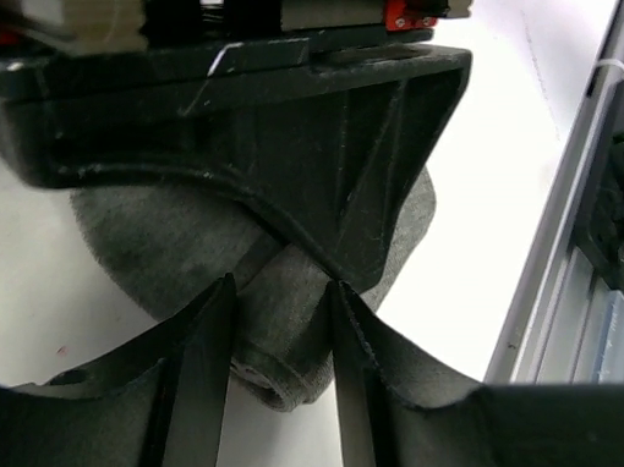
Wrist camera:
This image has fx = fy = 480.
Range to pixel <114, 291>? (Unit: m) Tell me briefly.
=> Estimated at 0.148 m.
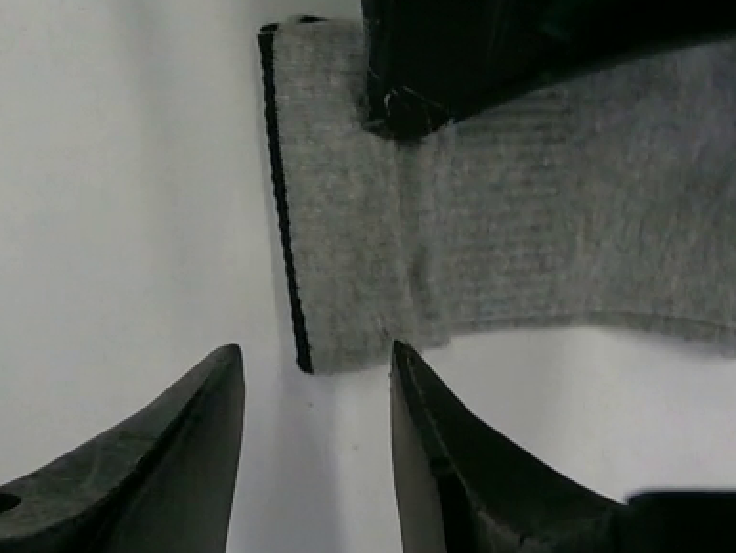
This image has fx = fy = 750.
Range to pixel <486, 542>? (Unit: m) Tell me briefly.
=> Estimated at 0.055 m.
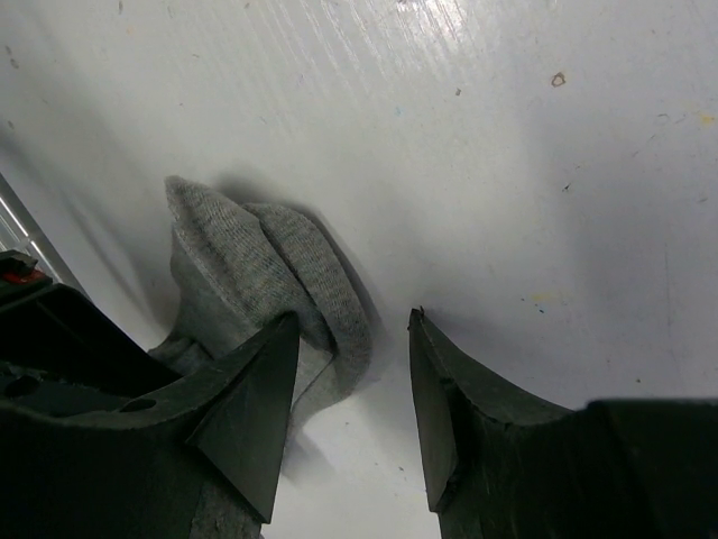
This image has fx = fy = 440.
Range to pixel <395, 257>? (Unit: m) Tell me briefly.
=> Estimated at 0.142 m.
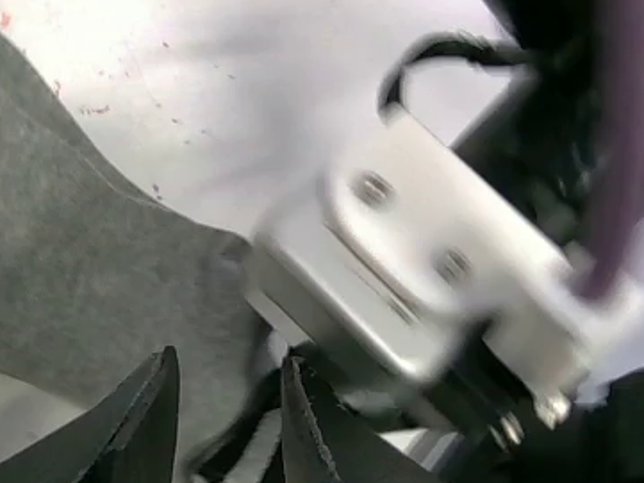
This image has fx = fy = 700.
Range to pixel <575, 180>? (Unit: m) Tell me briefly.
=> Estimated at 0.192 m.
